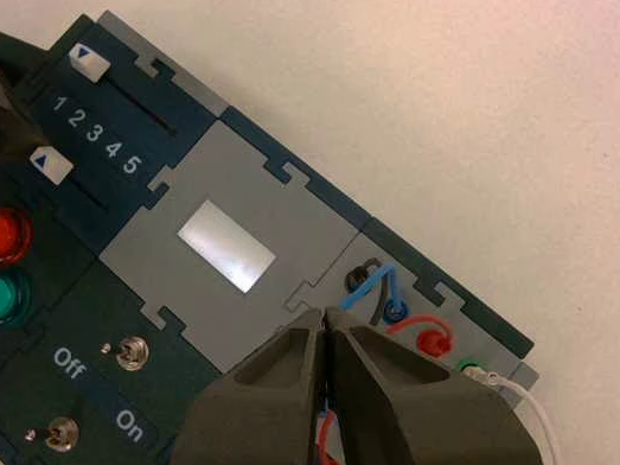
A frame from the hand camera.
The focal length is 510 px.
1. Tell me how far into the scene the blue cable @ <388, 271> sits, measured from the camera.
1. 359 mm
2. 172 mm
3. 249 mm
3. 249 mm
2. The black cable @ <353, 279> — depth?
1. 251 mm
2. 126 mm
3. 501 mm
1. 251 mm
